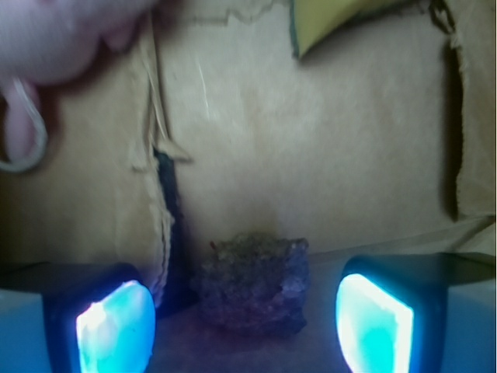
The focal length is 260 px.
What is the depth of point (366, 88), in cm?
8.9
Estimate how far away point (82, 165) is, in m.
0.089
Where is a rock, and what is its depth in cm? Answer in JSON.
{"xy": [252, 285], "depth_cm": 7.1}
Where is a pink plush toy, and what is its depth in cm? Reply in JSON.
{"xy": [50, 38], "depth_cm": 6.2}
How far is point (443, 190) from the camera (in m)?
0.095
